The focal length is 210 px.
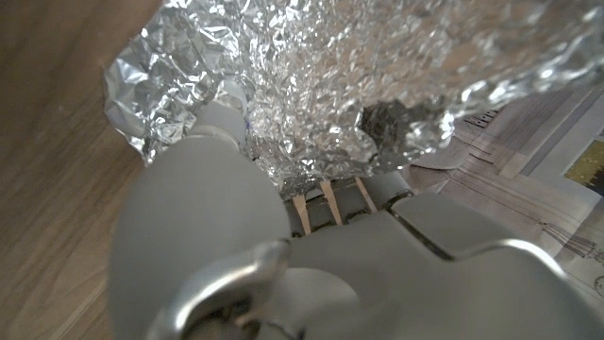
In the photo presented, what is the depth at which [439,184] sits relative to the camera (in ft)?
1.323

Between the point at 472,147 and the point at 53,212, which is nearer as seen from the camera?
the point at 53,212

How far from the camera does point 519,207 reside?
0.327 metres

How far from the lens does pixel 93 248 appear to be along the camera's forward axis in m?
0.153

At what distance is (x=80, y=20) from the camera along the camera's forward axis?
0.089 metres

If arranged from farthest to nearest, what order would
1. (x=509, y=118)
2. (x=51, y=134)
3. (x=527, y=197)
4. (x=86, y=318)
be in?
1. (x=509, y=118)
2. (x=527, y=197)
3. (x=86, y=318)
4. (x=51, y=134)

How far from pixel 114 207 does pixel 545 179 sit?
0.548 meters

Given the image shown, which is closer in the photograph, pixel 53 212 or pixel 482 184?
pixel 53 212

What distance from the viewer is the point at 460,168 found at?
40.0cm

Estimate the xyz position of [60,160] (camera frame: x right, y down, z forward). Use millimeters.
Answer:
(-127, -8, 113)

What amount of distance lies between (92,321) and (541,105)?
2.349ft

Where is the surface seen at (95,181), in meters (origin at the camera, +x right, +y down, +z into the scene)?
(-0.124, 0.004, 0.129)

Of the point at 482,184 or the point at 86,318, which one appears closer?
the point at 86,318

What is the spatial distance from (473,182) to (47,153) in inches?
20.43

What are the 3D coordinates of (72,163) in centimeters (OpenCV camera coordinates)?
(-12.5, -0.6, 11.7)

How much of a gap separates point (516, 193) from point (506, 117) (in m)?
0.155

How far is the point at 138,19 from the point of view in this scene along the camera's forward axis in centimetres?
9.8

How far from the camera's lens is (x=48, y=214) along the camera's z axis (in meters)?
0.124

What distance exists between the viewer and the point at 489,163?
0.379m

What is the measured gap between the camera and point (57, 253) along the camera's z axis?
0.140 metres

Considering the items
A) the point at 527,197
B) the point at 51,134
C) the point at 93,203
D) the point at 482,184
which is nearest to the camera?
the point at 51,134

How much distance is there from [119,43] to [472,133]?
54.2cm
